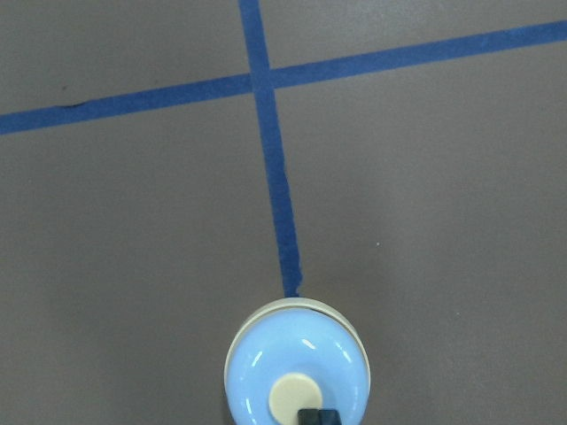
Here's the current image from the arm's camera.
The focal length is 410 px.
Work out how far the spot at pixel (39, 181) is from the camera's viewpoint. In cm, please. around 20.5 centimeters
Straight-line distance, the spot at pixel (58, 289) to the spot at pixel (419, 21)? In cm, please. around 22.2 centimeters
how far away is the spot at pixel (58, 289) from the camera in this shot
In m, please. around 0.202 meters
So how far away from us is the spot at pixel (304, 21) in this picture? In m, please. around 0.203 meters
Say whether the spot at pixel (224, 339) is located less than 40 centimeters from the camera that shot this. yes
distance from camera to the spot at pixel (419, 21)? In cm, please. around 20.1 centimeters
